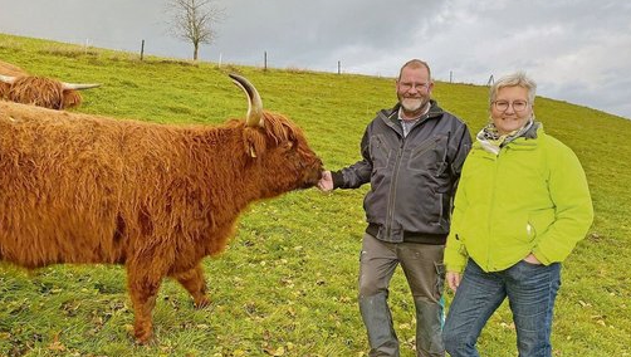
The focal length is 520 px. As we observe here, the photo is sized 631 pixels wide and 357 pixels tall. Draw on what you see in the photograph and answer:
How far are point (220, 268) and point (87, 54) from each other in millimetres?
28031

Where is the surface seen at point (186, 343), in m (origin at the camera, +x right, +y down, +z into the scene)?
(-1.28, 1.64, 5.18)

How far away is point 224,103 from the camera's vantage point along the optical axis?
2386 cm

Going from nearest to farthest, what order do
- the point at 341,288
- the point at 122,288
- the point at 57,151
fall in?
the point at 57,151 → the point at 122,288 → the point at 341,288

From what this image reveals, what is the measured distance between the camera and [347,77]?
4637cm

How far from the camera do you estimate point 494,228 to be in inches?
153

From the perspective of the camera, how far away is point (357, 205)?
47.7 feet

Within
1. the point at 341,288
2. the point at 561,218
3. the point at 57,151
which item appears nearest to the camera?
the point at 561,218

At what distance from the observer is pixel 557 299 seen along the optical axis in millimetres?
9996

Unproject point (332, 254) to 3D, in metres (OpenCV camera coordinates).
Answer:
(0.32, 1.41, 9.67)

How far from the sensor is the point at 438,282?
506cm

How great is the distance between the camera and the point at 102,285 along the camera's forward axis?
20.7ft

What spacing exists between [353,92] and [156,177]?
1344 inches

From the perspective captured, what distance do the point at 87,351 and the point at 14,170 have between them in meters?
1.72

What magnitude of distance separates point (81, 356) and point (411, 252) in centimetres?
313

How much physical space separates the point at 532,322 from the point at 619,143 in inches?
1439

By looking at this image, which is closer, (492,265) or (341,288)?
(492,265)

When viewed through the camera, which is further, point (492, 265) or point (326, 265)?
point (326, 265)

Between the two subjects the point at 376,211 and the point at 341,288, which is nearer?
the point at 376,211

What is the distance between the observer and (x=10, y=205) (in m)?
4.40

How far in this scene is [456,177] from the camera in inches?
201

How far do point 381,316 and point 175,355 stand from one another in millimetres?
2062

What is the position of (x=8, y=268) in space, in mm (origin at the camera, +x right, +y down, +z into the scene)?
(-2943, 862, 5037)
